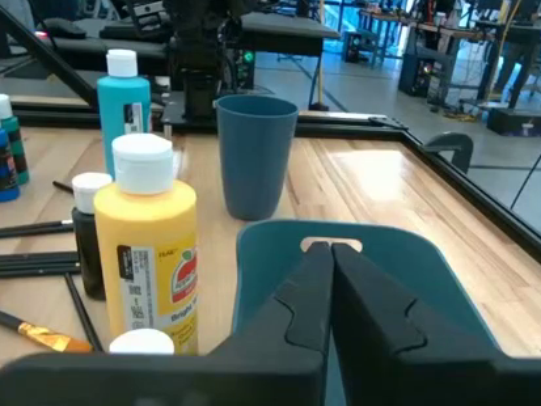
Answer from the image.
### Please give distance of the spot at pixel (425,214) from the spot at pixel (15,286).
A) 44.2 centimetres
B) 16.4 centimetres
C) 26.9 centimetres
A)

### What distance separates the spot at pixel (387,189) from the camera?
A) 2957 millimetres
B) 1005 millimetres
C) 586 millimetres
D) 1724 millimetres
C)

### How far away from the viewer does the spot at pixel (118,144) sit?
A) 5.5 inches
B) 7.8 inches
B)

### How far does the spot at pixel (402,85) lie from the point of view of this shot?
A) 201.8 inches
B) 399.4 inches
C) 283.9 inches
A)

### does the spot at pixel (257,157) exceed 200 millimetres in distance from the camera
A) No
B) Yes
B)

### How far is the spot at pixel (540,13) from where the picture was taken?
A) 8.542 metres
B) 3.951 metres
B)

